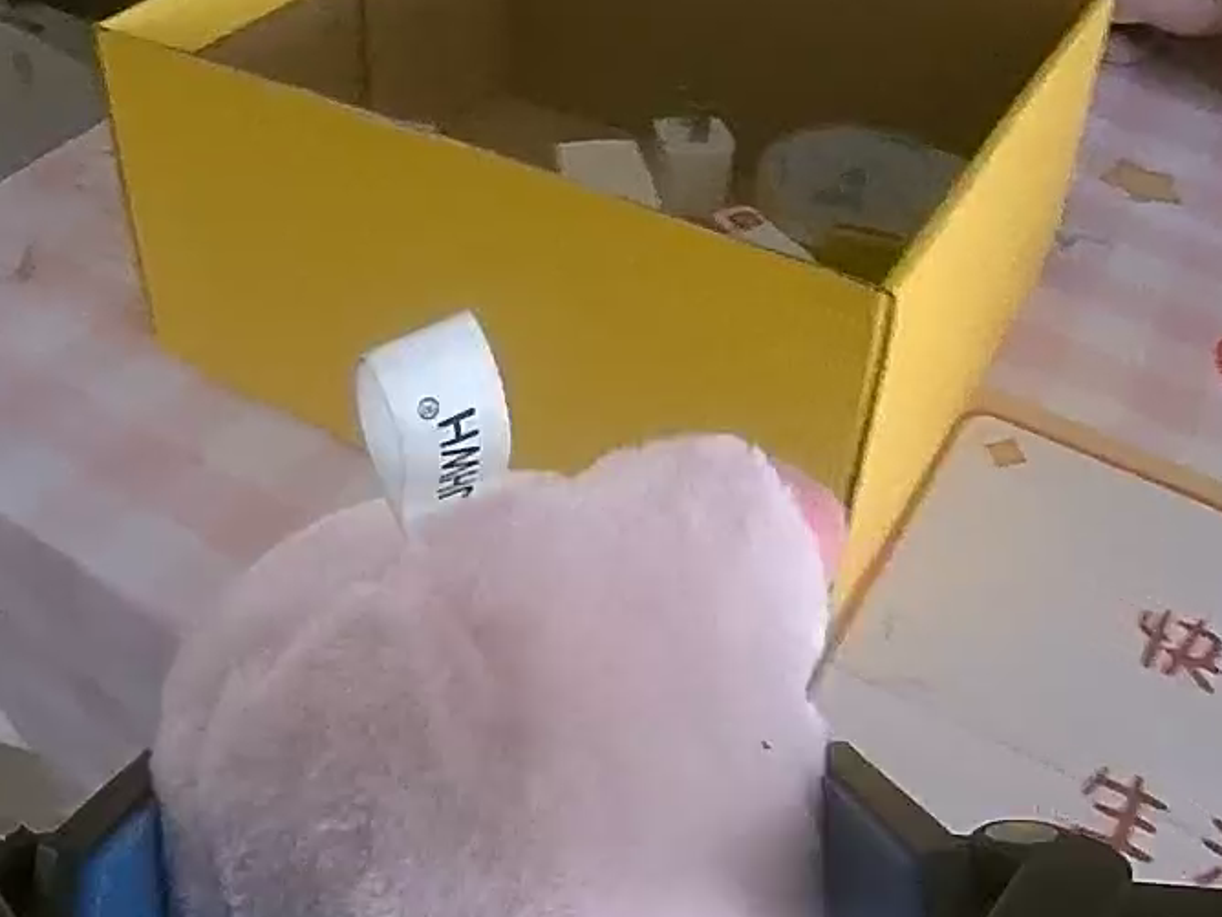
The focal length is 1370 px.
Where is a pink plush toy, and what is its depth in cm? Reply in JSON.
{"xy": [505, 780], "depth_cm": 10.2}
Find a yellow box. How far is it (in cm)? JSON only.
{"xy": [524, 288], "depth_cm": 32.8}
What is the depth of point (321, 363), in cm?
39.6
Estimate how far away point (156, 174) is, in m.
0.39
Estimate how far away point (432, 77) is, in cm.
51.7
